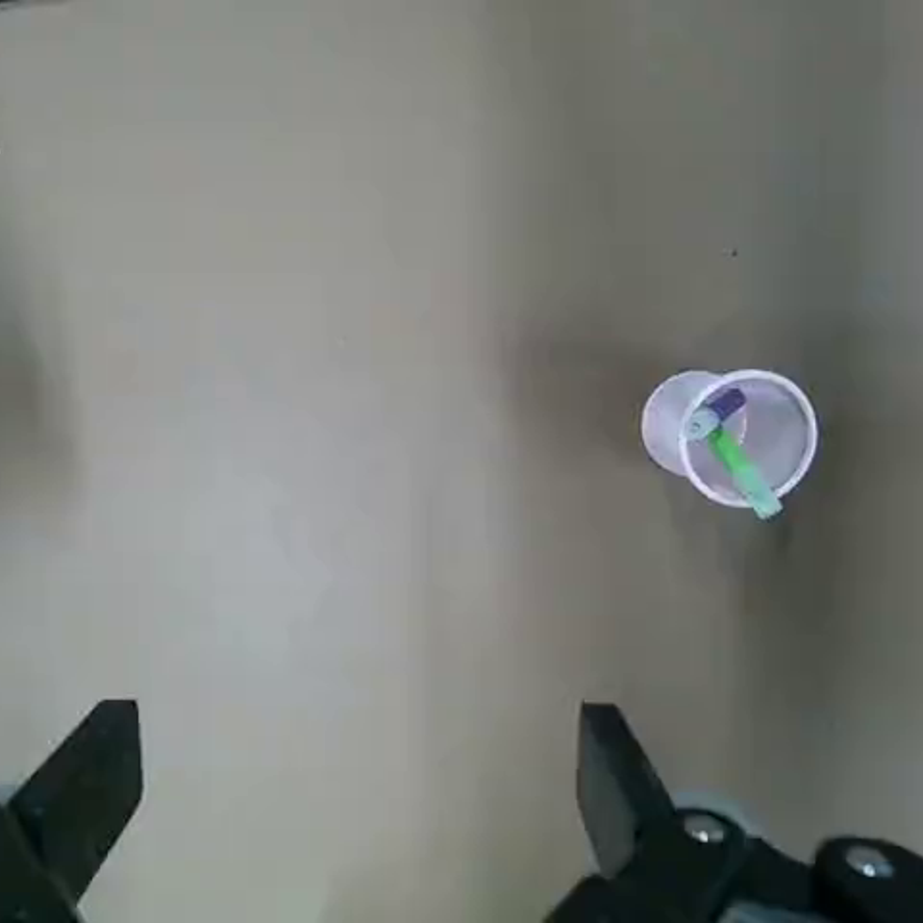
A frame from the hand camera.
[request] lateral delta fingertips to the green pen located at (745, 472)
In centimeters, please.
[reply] right: 22.8 centimeters
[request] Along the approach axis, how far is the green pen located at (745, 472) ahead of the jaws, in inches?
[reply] 13.4 inches
